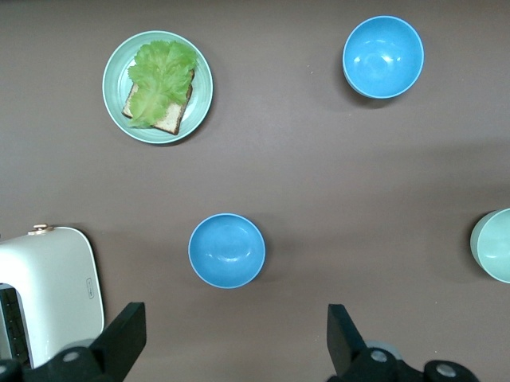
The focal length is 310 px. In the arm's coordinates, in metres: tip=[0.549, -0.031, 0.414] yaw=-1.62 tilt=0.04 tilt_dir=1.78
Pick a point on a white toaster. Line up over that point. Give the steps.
White toaster: pixel (48, 290)
Going straight down, the gripper lands at: (260, 205)
Gap right in the image ≈ -0.314 m
Gap up in the image ≈ -0.103 m
Image right, in the arm's axes = (cos(yaw), sin(yaw)) = (cos(-1.62), sin(-1.62)) = (-0.049, -0.999)
Image up, in the arm's axes = (-sin(yaw), cos(yaw)) = (0.999, -0.049)
Move = gap right × image right + gap up × image up = -0.314 × (-0.049, -0.999) + (-0.103) × (0.999, -0.049) = (-0.088, 0.319) m
Goal = tip + move = (0.549, -0.031) + (-0.088, 0.319) = (0.461, 0.288) m
Length of the move = √((-0.088)² + 0.319²) = 0.331 m
Already lined up (within 0.02 m)? 0.331 ≥ 0.02, so no
